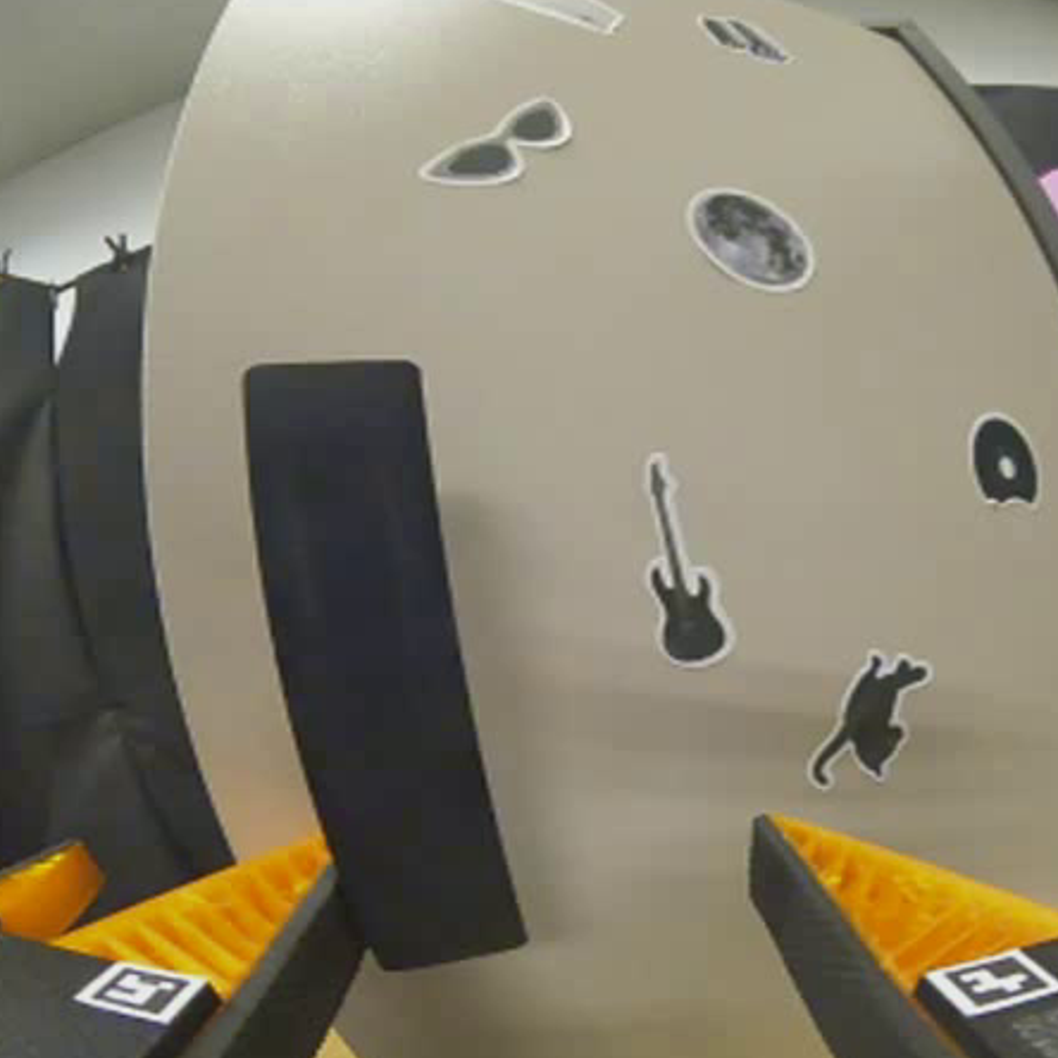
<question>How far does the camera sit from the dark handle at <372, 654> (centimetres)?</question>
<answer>12.1 cm</answer>
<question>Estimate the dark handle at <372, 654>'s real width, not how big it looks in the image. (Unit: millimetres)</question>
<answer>31 mm</answer>
